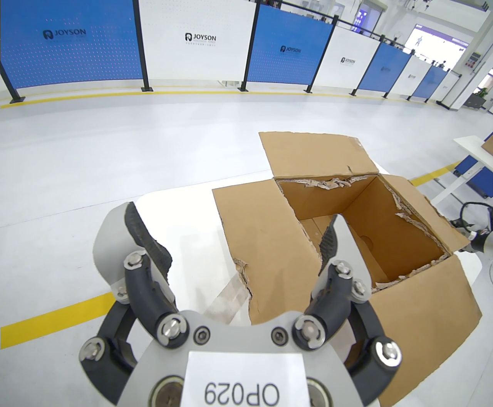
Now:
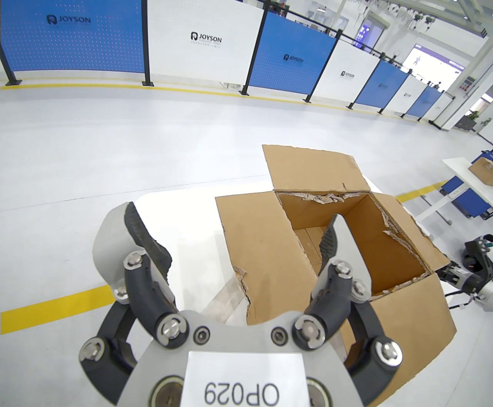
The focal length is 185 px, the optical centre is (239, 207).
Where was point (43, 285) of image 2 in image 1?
[58, 293]
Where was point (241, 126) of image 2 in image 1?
[242, 123]
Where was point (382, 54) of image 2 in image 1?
[382, 36]
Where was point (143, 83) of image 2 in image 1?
[142, 89]
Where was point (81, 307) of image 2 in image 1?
[95, 312]
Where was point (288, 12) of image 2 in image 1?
[282, 3]
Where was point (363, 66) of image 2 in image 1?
[363, 51]
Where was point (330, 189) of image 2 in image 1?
[335, 173]
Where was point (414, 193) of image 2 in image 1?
[427, 176]
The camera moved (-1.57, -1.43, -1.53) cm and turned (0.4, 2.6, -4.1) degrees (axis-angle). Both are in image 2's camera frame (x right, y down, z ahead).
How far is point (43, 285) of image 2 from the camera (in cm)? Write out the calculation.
In image 1: (58, 293)
Lens distortion: too large to triangulate
Depth by eye ≈ 80.9 cm
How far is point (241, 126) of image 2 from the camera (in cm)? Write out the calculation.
In image 1: (242, 123)
Lens distortion: small
Without the rotation = (242, 123) rotated by (-0.4, -2.6, 4.1) degrees = (240, 125)
Parallax in x = 240 - 241 = -1 px, too small to triangulate
Depth by eye ≈ 221.3 cm
